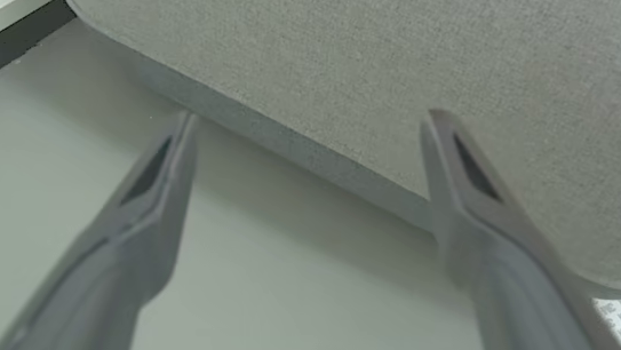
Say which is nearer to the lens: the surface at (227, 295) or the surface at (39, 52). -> Of the surface at (227, 295) and the surface at (39, 52), the camera is closer to the surface at (227, 295).
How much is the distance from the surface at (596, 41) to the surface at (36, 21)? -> Measured in 3D, the distance from the surface at (596, 41) to the surface at (36, 21) is 49.4 centimeters.
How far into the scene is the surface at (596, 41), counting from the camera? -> In this image, the depth of the surface at (596, 41) is roughly 28.7 centimeters.
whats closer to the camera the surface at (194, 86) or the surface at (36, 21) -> Of the surface at (194, 86) and the surface at (36, 21), the shallower in depth is the surface at (194, 86).
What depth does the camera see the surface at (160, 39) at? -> The surface at (160, 39) is at a depth of 40.4 centimeters.
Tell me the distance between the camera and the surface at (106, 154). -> The camera sees the surface at (106, 154) at a depth of 47.9 centimeters.
